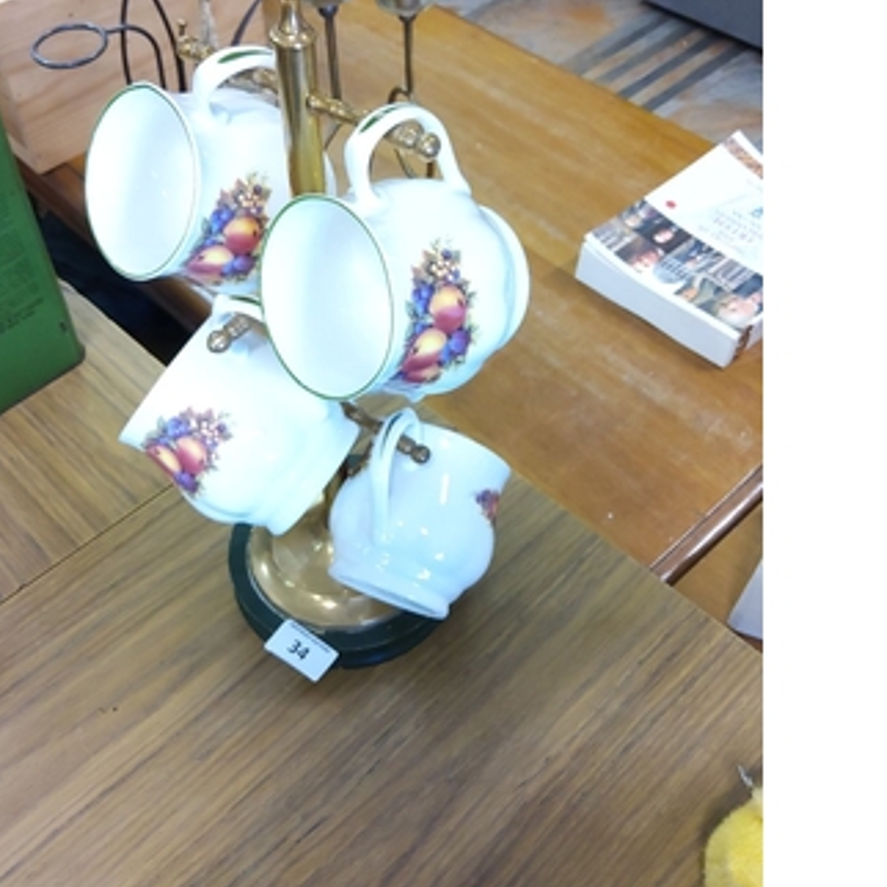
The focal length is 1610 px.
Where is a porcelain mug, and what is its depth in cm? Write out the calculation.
Location: (392, 276)
Endpoints: (298, 378), (469, 191)
Apparent size = √((469 - 298)² + (378 - 191)²) = 253 px
Real size ≈ 9.9 cm
Depth = focal length · real size / apparent size = 1610 · 9.9 / 253 = 63.0 cm
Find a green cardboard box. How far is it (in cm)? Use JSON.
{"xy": [20, 287], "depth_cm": 86.9}
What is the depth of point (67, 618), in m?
0.805
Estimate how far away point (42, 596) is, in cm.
81.3
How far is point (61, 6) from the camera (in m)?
0.995
